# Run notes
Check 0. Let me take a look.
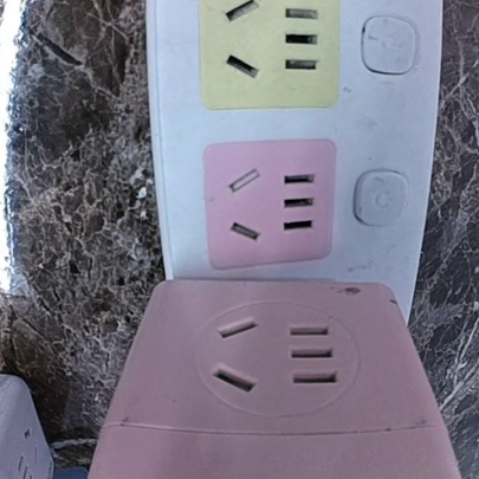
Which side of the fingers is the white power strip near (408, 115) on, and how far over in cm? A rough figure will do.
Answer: 4 right
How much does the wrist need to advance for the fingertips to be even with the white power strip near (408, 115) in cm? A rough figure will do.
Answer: 5
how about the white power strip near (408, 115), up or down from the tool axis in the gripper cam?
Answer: up
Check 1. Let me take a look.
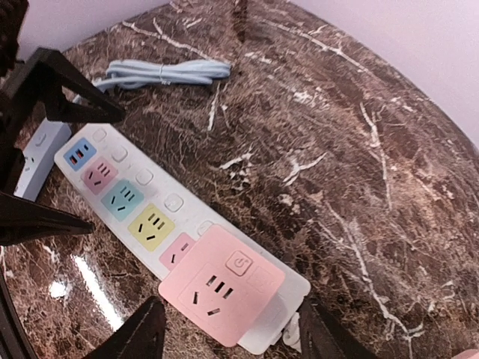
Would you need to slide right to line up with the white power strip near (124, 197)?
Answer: No.
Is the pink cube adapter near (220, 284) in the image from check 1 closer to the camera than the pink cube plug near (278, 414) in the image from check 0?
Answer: No.
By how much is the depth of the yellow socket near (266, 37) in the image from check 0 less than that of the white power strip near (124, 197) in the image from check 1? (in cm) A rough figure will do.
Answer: 14
